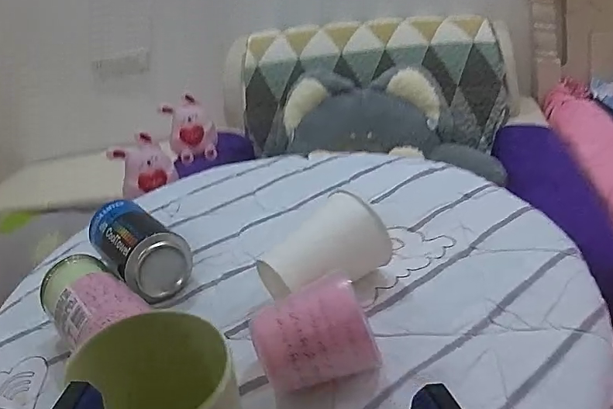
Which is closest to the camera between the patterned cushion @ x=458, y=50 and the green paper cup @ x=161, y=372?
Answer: Should be the green paper cup.
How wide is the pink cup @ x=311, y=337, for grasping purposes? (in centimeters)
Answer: Best guess: 6.6 cm.
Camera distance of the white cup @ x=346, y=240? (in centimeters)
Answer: About 33.7 cm from the camera.
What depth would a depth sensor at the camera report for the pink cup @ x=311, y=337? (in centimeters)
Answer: Maybe 27.3 cm.
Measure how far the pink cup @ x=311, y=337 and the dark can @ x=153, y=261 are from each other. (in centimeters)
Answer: My estimate is 17.3 cm.
